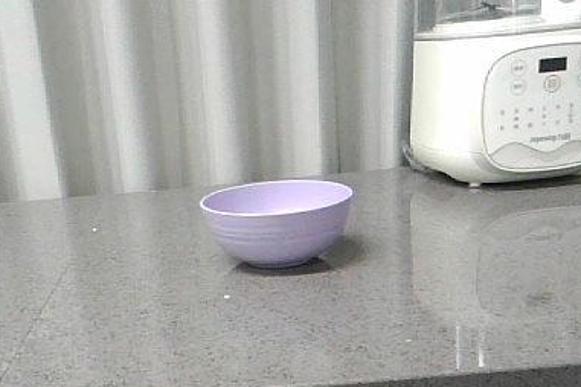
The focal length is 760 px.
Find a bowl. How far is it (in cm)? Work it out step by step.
Pixel: (270, 223)
Endpoints: (208, 223), (345, 223)
Size in the image = 345 − 208 = 137 px
Real size ≈ 11.7 cm
Distance from the camera = focal length × real size / size in the image = 760 × 11.7 / 137 = 64.9 cm
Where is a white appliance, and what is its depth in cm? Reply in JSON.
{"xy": [514, 96], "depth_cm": 82.0}
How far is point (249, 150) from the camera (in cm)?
107.2
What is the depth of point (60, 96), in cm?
103.6
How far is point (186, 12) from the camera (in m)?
1.000
